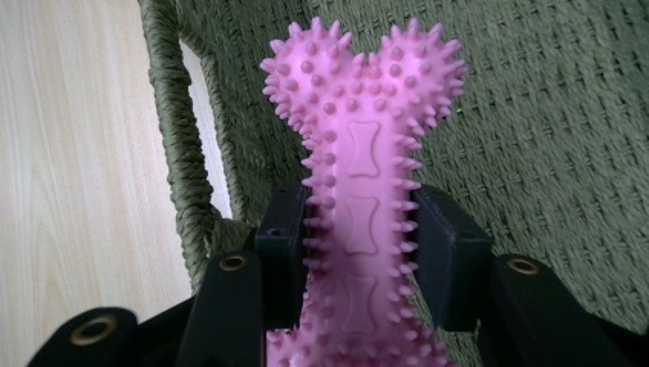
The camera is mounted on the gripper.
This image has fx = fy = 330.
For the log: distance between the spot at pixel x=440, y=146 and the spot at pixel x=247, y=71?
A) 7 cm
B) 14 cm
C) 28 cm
B) 14 cm
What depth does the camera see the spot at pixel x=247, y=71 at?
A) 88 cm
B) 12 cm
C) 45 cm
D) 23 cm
D) 23 cm
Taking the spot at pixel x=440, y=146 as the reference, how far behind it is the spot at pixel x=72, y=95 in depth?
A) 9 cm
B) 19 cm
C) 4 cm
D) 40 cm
C) 4 cm
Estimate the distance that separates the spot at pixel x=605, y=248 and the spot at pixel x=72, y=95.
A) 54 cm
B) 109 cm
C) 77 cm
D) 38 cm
D) 38 cm
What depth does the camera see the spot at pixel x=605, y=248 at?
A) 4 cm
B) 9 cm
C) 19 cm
C) 19 cm
